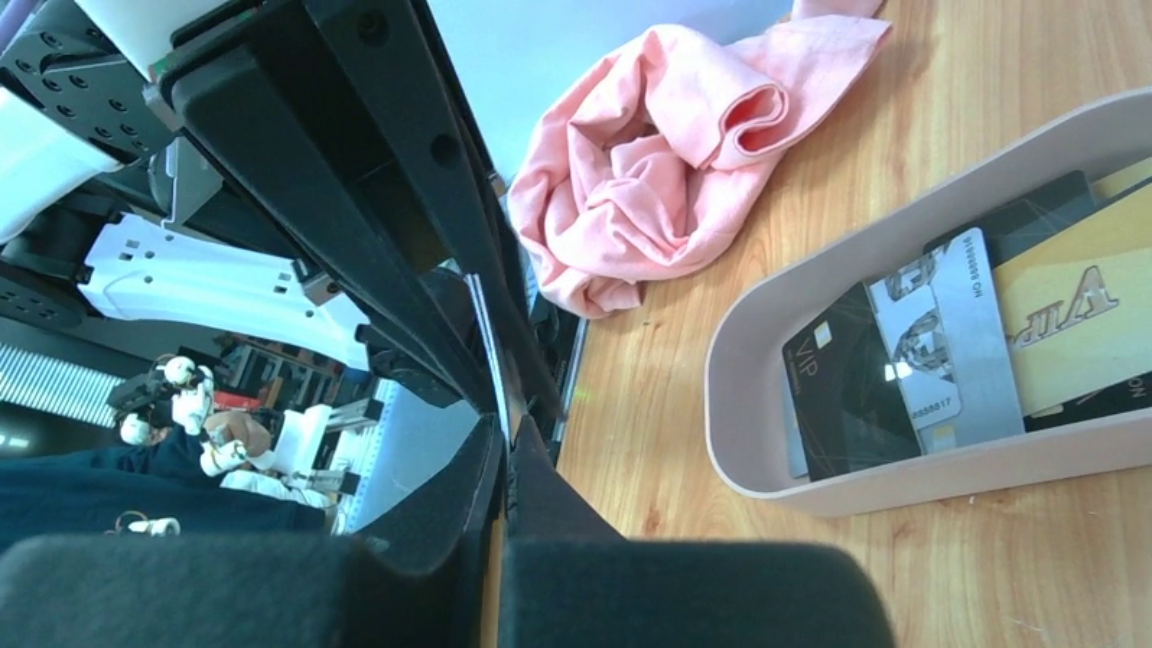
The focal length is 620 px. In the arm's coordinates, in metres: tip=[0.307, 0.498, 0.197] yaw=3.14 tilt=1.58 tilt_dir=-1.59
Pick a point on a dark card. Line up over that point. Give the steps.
Dark card: at (856, 432)
Where the gripper would land: (902, 581)
Error right in the picture: about 0.011 m, after correcting for the viewing angle (in raw pixels, the point is left of the landing spot)
Error up in the picture: about 0.053 m
Picture right, in the arm's axes = (cos(yaw), sin(yaw)) = (cos(3.14), sin(3.14)) = (-1.000, 0.002)
Picture up, in the arm's axes = (-sin(yaw), cos(yaw)) = (-0.002, -1.000)
Move = error right * picture right + error up * picture up = 0.011 * (-1.000, 0.002) + 0.053 * (-0.002, -1.000) = (-0.011, -0.053) m
Target = tip + move = (0.307, 0.498) + (-0.011, -0.053) = (0.296, 0.445) m
Length of the move = sqrt((-0.011)^2 + (-0.053)^2) = 0.054 m
Lined up to begin with (within 0.02 m)? 0.054 >= 0.02, so no
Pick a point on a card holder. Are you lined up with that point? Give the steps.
Card holder: at (1099, 137)
Where the gripper would land: (902, 581)
Error right in the picture: about 0.126 m
Error up in the picture: about 0.093 m
Picture right, in the arm's axes = (cos(yaw), sin(yaw)) = (cos(3.14), sin(3.14)) = (-1.000, 0.002)
Picture up, in the arm's axes = (-sin(yaw), cos(yaw)) = (-0.002, -1.000)
Move = error right * picture right + error up * picture up = 0.126 * (-1.000, 0.002) + 0.093 * (-0.002, -1.000) = (-0.126, -0.093) m
Target = tip + move = (0.307, 0.498) + (-0.126, -0.093) = (0.181, 0.405) m
Length of the move = sqrt((-0.126)^2 + (-0.093)^2) = 0.157 m
Lined up (within 0.02 m)? 0.157 >= 0.02, so no
